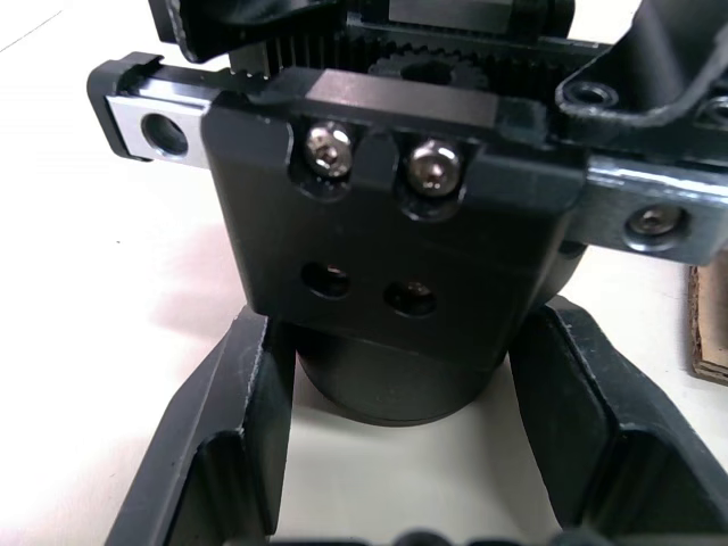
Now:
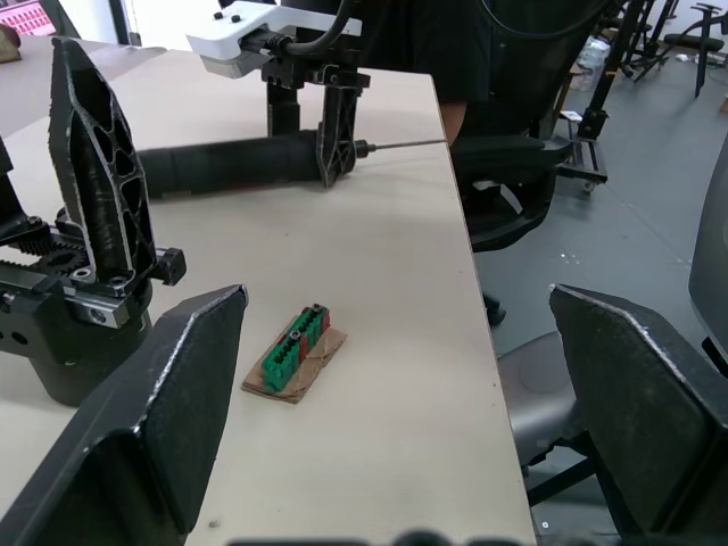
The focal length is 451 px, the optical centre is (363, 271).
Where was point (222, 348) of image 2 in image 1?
on the gripper
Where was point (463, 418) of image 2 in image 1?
out of view
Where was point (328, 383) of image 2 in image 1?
out of view
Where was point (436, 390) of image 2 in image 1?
out of view
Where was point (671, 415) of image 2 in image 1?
on the gripper
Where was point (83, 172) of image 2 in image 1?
moved
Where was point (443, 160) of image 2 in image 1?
out of view
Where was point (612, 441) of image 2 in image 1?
on the gripper
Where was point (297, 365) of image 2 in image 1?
out of view
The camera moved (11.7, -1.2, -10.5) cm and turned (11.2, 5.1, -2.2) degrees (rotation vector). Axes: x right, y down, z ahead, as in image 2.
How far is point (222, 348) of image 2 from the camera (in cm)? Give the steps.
Match in image 1: it moves with the camera, so can't triangulate
Depth by eye: about 8.6 cm
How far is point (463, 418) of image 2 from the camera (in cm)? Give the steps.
Match in image 1: out of view, so can't triangulate
Depth by eye: about 19.6 cm
